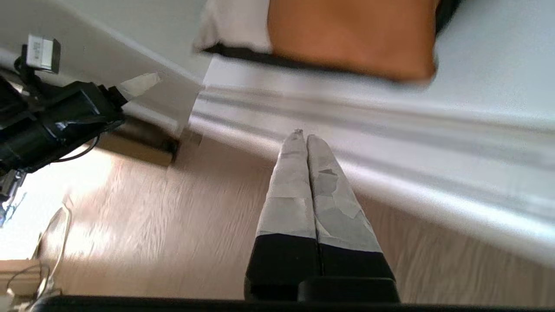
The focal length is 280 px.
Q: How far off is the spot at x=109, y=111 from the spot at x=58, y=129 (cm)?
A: 7cm.
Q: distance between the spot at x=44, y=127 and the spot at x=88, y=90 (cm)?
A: 7cm.
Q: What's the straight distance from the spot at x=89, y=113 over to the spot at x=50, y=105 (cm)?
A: 4cm.
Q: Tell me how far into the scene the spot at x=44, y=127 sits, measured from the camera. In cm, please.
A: 35cm.
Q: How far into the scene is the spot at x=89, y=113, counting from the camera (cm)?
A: 36cm.
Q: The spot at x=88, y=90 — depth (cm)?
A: 35cm.
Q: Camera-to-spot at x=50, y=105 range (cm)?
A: 35cm.
